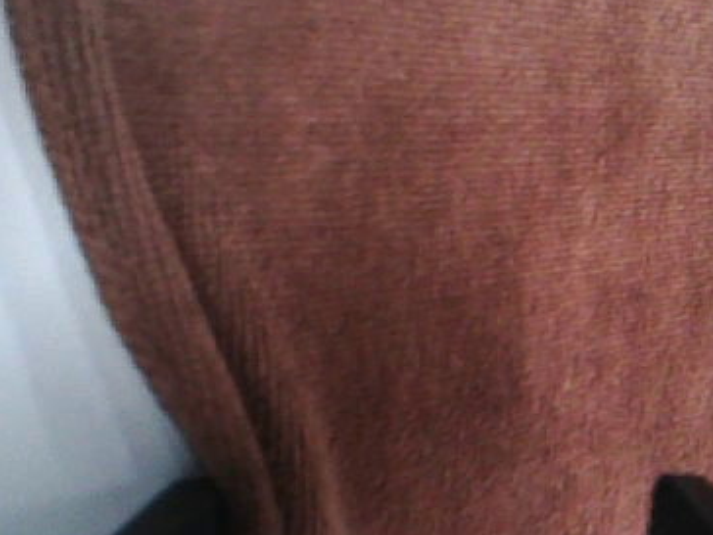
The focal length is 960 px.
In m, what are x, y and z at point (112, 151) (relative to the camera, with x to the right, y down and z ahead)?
(-0.026, -0.012, 0.106)

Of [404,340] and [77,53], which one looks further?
[404,340]

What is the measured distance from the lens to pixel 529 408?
0.484 feet

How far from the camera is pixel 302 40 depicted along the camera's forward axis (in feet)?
0.393

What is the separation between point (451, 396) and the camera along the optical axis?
0.138 m

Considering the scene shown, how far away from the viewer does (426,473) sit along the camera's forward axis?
13.5 centimetres

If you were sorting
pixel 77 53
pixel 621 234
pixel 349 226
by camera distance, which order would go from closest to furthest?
1. pixel 77 53
2. pixel 349 226
3. pixel 621 234

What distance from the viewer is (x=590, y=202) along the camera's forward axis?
0.495 ft

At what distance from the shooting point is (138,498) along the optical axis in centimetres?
11.4

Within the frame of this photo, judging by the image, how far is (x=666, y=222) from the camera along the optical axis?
0.531ft

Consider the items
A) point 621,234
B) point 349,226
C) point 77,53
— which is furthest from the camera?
point 621,234

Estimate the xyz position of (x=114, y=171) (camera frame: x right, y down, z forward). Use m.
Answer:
(-0.026, -0.010, 0.107)

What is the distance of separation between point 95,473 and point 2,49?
4.6 cm

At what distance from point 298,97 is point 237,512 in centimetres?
5.0

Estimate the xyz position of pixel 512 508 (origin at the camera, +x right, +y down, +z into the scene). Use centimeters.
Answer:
(2.4, 3.7, 14.7)

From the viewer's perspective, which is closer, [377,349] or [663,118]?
[377,349]

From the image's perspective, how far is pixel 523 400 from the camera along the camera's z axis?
146mm

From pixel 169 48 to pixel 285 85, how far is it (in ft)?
0.049

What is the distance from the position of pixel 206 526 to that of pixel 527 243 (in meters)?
0.063

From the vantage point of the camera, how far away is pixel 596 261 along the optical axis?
15.3 cm

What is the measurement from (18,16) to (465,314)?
0.228 feet

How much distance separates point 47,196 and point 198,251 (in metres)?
0.017

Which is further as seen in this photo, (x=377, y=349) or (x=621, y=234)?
(x=621, y=234)
